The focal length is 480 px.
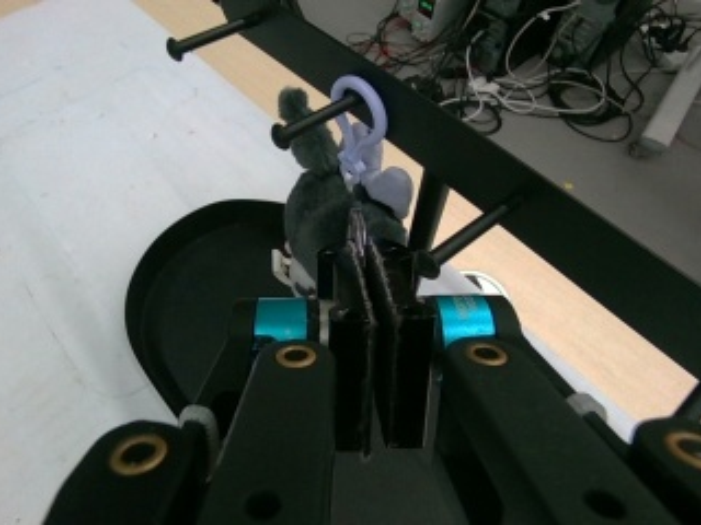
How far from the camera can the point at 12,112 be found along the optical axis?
414mm

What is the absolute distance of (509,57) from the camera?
1.481 m

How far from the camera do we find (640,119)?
1.466 meters

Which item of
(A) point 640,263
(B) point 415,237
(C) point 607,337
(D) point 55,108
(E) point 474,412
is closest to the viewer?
(E) point 474,412

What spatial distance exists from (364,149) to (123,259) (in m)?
0.233

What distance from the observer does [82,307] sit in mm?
316

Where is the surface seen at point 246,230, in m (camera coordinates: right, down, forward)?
(-0.079, -0.024, 0.355)

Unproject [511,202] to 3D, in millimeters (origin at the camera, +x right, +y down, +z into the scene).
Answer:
(48, -18, 149)

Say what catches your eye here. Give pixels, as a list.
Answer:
- lilac ring (355, 103)

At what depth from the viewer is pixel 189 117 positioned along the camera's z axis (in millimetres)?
424

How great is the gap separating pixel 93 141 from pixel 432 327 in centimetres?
41.7

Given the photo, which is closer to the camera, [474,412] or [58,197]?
[474,412]

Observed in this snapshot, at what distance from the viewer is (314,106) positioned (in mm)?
468

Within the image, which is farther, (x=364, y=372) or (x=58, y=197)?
(x=58, y=197)

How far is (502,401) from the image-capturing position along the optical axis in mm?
62

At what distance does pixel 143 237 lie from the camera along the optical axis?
13.78 inches

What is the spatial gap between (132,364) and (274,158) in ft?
0.661

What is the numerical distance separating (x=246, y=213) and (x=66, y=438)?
18.5 cm
